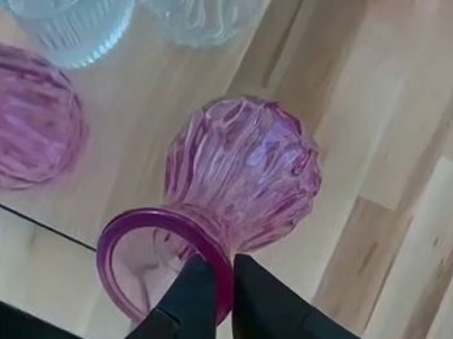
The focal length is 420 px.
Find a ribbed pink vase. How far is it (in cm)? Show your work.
Position in the image: (242, 163)
Edges: (131, 318), (289, 113)
Apparent size = √((289 - 131)² + (318 - 113)²) = 259 px
Real size ≈ 9.1 cm
Depth = focal length · real size / apparent size = 420 · 9.1 / 259 = 14.8 cm
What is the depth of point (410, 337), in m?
0.296
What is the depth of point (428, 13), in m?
0.290
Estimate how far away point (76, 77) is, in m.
0.231
